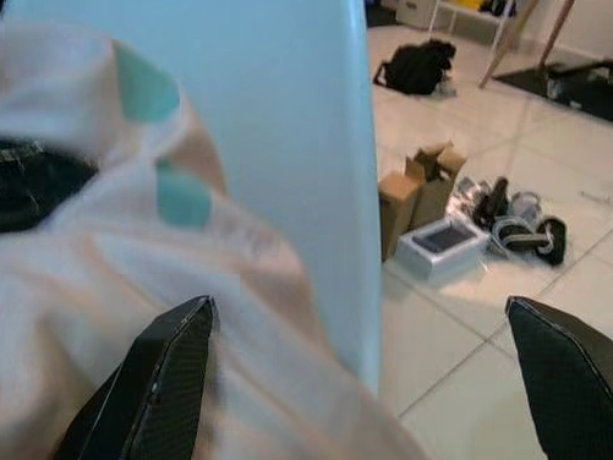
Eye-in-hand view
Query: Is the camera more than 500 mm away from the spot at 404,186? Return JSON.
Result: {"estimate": true}
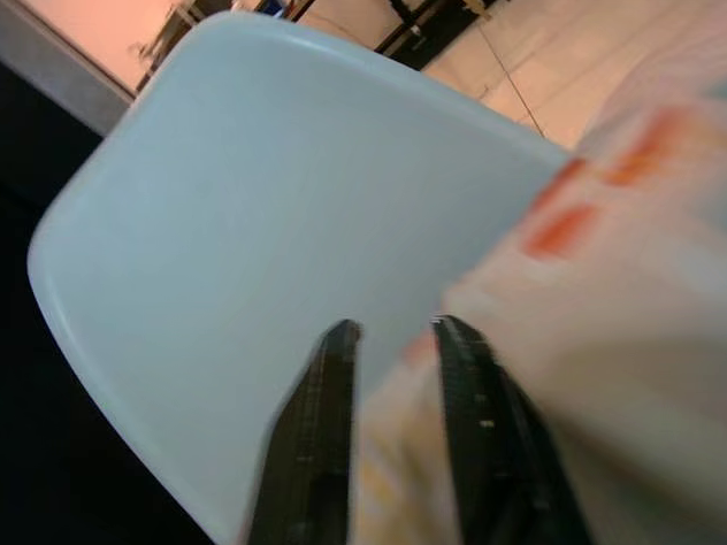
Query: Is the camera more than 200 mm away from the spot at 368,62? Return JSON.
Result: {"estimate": true}
